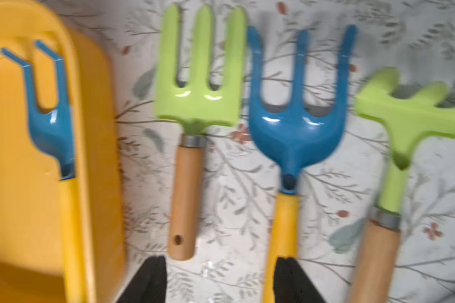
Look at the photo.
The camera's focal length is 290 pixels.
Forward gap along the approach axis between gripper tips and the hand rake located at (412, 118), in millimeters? 120 mm or so.
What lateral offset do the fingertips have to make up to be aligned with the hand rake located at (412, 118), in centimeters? 13.4 cm to the right, approximately.
